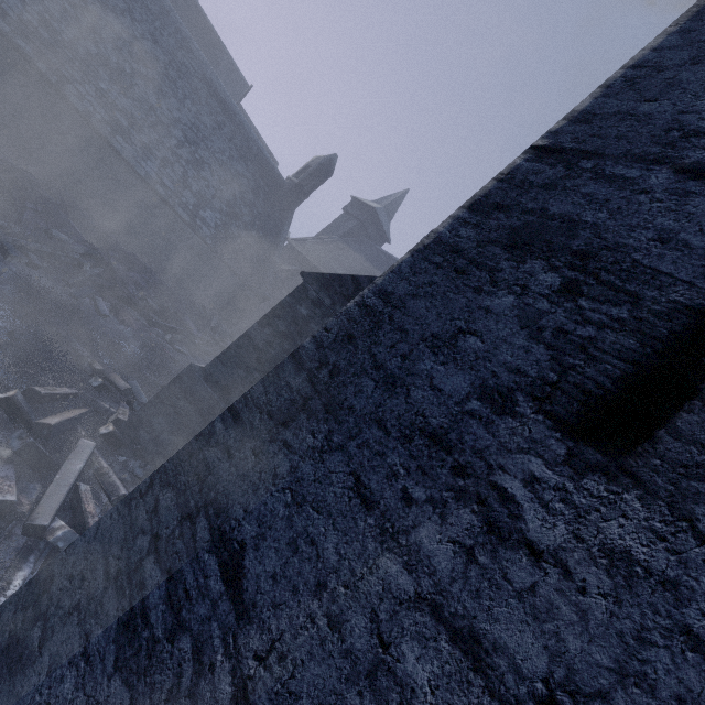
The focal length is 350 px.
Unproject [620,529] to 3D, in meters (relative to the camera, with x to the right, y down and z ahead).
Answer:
(1.00, 0.66, 1.31)

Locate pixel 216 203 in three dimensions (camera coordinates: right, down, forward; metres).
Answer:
(-7.16, -7.85, 18.55)

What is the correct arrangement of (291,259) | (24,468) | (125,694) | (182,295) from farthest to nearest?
(291,259), (182,295), (24,468), (125,694)

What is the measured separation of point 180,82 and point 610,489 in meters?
23.1

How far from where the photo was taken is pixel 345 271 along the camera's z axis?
27.1m

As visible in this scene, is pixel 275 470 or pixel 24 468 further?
pixel 24 468

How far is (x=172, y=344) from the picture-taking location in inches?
476

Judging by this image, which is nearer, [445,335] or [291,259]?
[445,335]

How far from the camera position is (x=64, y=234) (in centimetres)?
1048

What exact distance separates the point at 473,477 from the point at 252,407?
156 cm

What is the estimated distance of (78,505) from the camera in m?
4.75

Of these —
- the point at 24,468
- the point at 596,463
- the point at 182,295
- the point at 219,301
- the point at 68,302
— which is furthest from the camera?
the point at 219,301

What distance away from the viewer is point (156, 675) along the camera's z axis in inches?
70.3

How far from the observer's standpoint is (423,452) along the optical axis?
180cm

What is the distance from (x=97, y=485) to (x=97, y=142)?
1473cm

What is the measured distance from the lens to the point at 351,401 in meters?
2.16

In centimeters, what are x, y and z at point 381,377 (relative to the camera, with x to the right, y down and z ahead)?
(18, 15, 216)

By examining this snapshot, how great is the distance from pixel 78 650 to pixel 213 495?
1118 millimetres

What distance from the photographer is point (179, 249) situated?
17438 millimetres

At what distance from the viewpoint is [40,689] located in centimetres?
204

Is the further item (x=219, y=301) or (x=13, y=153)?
(x=219, y=301)

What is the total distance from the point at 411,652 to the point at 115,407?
7386 mm

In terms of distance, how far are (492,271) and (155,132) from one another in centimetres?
1909
